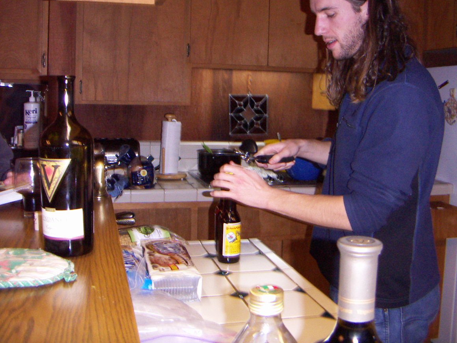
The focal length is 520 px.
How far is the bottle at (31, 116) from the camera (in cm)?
242.0
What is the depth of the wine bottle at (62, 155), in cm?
101.5
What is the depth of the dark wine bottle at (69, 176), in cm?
101.5
